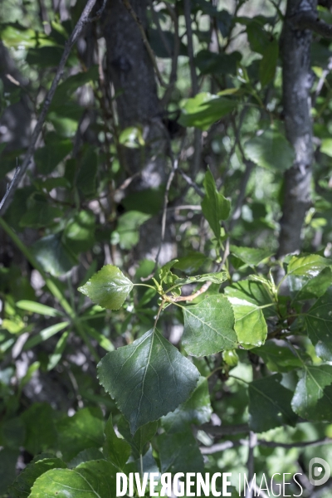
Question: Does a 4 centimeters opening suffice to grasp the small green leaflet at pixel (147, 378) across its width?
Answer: No.

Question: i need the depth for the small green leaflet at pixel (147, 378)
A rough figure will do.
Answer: 41 centimeters.

